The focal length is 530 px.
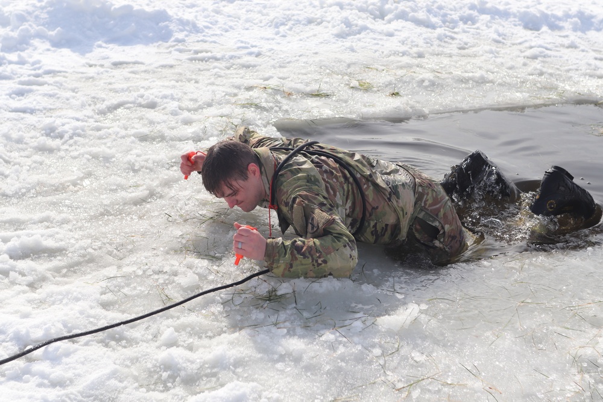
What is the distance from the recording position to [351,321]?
110 inches

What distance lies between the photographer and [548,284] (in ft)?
10.6

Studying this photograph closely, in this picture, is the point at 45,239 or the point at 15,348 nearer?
the point at 15,348

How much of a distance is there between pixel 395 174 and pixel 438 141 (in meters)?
2.13

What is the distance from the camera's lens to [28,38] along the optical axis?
6742mm

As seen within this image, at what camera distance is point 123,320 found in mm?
2748

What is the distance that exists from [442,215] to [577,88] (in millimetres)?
4485

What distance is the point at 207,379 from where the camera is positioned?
7.93ft

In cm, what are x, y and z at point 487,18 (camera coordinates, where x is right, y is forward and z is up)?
(316, 904, 310)

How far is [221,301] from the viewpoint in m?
2.94

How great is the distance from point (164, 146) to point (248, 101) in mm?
1340

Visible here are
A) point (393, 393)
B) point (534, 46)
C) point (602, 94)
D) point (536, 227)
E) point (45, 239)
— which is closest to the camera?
point (393, 393)

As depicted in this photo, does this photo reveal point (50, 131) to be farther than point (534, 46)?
No

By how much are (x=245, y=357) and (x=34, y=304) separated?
1.19m

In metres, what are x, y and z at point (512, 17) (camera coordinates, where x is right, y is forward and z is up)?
(3.64, 9.18, 3.17)

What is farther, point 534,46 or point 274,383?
point 534,46

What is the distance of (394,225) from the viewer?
11.0 feet

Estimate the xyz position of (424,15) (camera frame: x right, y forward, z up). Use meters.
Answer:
(2.00, 8.64, 3.02)

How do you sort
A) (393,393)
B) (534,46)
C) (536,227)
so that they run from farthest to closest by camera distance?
1. (534,46)
2. (536,227)
3. (393,393)

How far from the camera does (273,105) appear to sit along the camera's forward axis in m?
5.78

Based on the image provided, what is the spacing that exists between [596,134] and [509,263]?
115 inches

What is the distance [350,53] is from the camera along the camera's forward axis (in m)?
7.35

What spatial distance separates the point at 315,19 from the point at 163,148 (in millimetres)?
4445
